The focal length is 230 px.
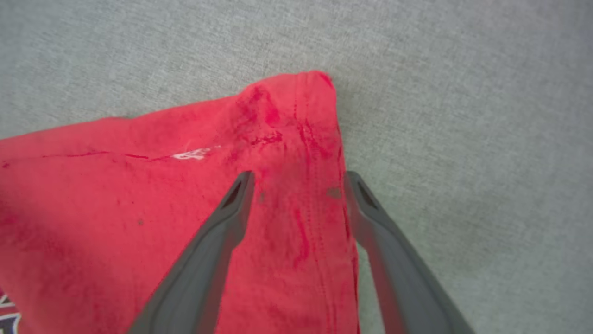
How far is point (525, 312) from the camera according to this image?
0.433ft

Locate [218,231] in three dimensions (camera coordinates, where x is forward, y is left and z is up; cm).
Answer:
(7.1, 2.5, -2.1)

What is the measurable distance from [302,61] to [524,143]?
13.3 cm

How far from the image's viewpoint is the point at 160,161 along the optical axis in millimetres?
122

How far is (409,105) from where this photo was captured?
12.0 centimetres

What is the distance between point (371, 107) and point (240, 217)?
3.44 inches

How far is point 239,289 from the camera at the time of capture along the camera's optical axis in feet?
0.42

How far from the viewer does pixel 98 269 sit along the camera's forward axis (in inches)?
5.04

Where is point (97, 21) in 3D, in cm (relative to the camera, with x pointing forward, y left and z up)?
(11.9, 11.0, 8.0)

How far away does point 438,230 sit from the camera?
0.13 metres

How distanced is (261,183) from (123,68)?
9.9 centimetres

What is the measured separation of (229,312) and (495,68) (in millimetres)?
203

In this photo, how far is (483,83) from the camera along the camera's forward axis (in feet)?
0.39

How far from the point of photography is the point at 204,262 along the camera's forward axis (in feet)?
0.20

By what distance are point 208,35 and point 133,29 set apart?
4.3 centimetres

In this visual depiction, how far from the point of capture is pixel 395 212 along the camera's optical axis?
125 mm

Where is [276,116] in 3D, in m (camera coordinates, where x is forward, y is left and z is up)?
(0.109, 0.009, 0.023)

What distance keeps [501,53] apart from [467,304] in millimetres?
146
